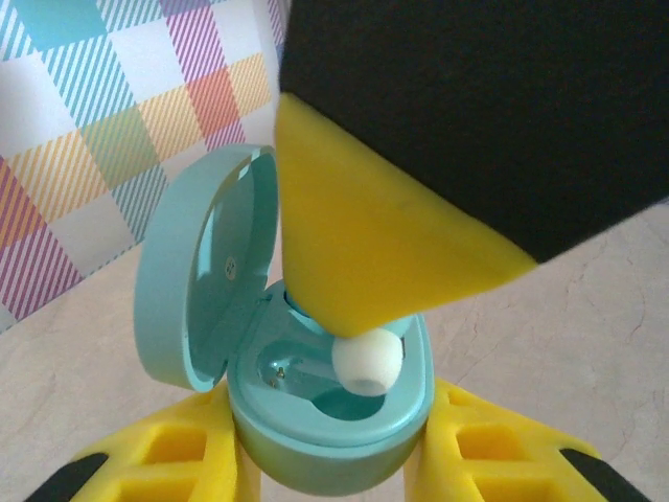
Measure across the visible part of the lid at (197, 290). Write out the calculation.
Real size ≈ 4.5 cm
Edge pixels: (174, 384), (234, 144)
Apparent size = √((234 - 174)² + (384 - 144)²) = 247 px
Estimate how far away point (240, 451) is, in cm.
7.1
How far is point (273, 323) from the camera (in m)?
0.09
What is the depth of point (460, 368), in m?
0.37
